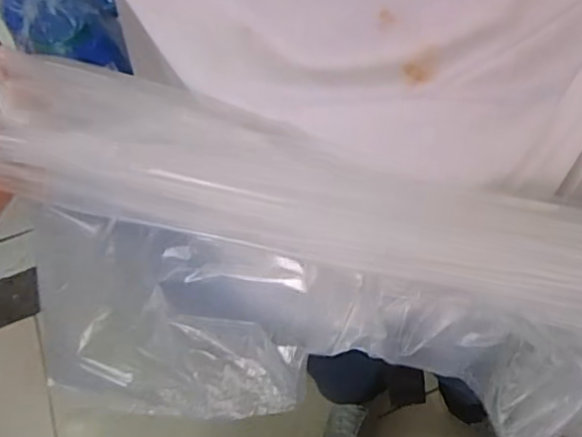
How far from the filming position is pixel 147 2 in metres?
0.284

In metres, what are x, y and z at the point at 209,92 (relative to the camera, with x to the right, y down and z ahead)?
(-0.034, -0.059, 0.294)

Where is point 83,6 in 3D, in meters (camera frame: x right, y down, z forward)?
(-0.445, -0.474, 1.484)

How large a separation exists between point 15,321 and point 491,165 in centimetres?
152.2

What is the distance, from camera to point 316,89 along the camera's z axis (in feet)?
0.866

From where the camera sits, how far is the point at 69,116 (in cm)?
29.3

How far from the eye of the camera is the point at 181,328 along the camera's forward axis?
0.326m

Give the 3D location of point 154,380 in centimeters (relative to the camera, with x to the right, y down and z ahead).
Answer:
(-6.7, 8.5, 32.9)

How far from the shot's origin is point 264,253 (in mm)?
308

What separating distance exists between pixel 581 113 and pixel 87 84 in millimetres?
239

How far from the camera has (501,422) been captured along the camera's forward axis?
0.327 m

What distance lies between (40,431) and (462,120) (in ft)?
4.536

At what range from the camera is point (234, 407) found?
1.070ft

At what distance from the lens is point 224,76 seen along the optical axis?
0.285 m

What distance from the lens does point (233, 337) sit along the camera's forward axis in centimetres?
31.5
